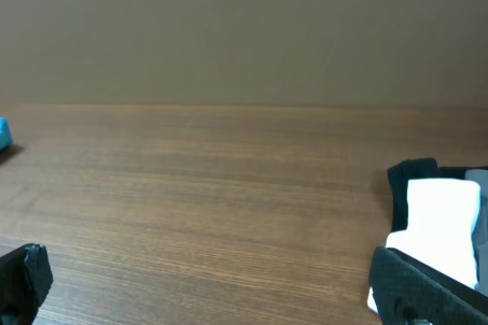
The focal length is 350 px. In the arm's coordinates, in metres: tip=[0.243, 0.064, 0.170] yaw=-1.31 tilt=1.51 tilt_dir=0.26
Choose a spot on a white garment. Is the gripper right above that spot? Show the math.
White garment: pixel (444, 201)
Going straight down, the gripper lands: below the image
Gap right in the image ~ 0.193 m
Gap up in the image ~ 0.177 m
Image right, in the arm's axes = (cos(yaw), sin(yaw)) = (cos(-1.31), sin(-1.31)) = (0.258, -0.966)
Image up, in the arm's axes = (-sin(yaw), cos(yaw)) = (0.966, 0.258)
Move = gap right * image right + gap up * image up = 0.193 * (0.258, -0.966) + 0.177 * (0.966, 0.258) = (0.221, -0.141) m
New position = tip + move = (0.243, 0.064) + (0.221, -0.141) = (0.464, -0.077) m
Length of the move = sqrt(0.221**2 + (-0.141)**2) = 0.262 m
Lined up (within 0.02 m)? 0.262 >= 0.02, so no
